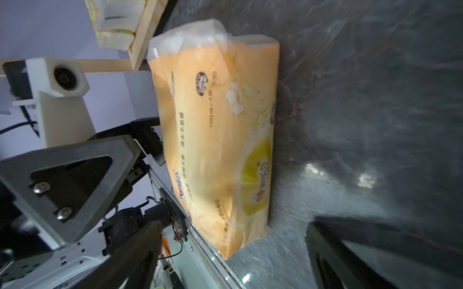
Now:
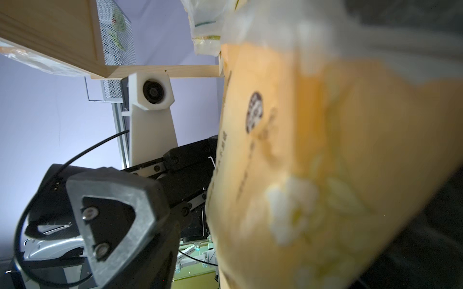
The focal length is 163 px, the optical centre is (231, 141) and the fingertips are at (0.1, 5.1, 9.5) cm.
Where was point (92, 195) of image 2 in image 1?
[47, 166]
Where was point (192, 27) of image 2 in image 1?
[98, 20]
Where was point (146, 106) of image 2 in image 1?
[61, 91]
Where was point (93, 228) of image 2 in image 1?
[51, 197]
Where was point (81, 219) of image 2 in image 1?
[32, 194]
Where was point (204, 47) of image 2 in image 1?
[112, 40]
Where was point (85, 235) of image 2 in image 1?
[41, 208]
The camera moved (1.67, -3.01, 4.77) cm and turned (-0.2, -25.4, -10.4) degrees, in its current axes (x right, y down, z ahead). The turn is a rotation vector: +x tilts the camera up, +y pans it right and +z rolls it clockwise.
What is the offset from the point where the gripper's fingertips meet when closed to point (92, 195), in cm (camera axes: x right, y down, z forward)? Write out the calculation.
Same point in image 1: (47, 166)
Lens distortion: small
Without the rotation = (47, 166) rotated by (0.2, 25.4, 10.4) degrees = (161, 140)
Shift in x = 161 - 92 = 69 px
Pixels from centre = 161 - 231 = -70 px
Depth = (focal length * move right - pixels from centre * move ahead) / shift = (163 * 1.67 - (-70) * 4.77) / 69 = (272.21 - (-333.9)) / 69 = 606.11 / 69 = 8.8 cm
Right of the camera: about -7.6 cm
Down from the camera: about 2.8 cm
From the fingertips = (right, down, depth) - fingertips = (-7.6, 2.8, 8.8) - (0.1, 5.1, 9.5) = (-7.7, -2.3, -0.7) cm
Between the fingers? no
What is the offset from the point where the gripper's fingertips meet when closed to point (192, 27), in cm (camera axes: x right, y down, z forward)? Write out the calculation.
Same point in image 1: (98, 20)
Lens distortion: small, but non-square pixels can throw off triangulation
Depth: about 16.6 cm
Right of the camera: about -4.1 cm
Down from the camera: about -10.9 cm
From the fingertips = (right, down, depth) - fingertips = (-4.1, -10.9, 16.6) - (0.1, 5.1, 9.5) = (-4.2, -16.0, 7.1) cm
Between the fingers? no
